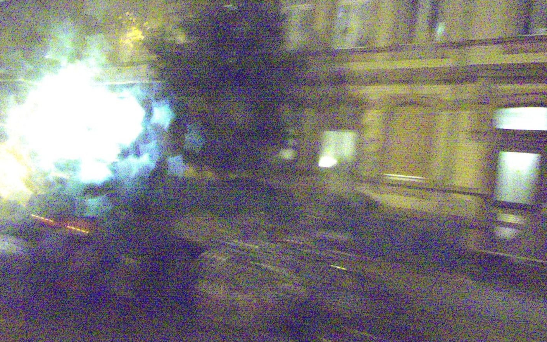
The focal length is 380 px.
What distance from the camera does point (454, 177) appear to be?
1034 cm

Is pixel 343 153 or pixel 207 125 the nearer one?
pixel 207 125

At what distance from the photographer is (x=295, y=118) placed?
1194 centimetres

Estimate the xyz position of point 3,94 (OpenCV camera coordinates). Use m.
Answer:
(-15.01, -4.14, 19.99)

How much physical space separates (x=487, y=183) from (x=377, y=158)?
2.71 meters

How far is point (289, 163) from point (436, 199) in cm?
387

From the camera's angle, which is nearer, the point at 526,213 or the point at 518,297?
the point at 518,297

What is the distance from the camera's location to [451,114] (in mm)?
10474

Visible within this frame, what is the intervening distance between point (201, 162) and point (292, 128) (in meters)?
3.05

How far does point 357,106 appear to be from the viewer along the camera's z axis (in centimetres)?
1183

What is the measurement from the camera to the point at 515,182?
10.1 meters

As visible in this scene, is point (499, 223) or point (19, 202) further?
point (499, 223)

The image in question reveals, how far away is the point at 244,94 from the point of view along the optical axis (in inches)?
358

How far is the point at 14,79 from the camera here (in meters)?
17.6

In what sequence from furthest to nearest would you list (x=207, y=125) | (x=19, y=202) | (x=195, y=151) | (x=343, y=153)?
1. (x=343, y=153)
2. (x=195, y=151)
3. (x=207, y=125)
4. (x=19, y=202)

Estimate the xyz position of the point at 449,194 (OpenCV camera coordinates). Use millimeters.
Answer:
(4439, 573, 10214)

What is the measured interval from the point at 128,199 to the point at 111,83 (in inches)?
537

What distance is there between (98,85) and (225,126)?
30.6ft

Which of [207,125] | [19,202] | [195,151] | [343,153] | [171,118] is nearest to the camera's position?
[19,202]

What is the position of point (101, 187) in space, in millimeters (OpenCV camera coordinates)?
(-1592, 150, 3400)

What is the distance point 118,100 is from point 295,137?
916 centimetres

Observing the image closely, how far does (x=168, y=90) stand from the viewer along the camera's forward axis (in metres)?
9.21

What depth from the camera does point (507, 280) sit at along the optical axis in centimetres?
721
